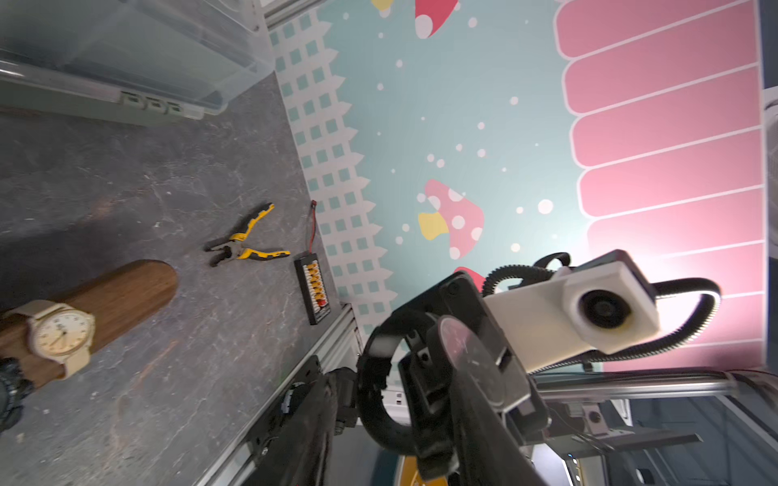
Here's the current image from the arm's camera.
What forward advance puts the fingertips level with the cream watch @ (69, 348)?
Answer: 8.3 cm
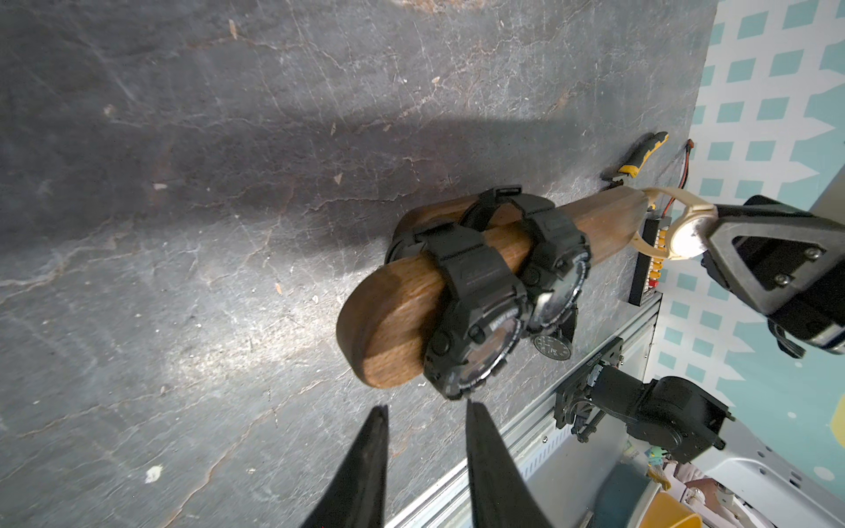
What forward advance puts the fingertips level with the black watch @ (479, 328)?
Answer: 2.1 cm
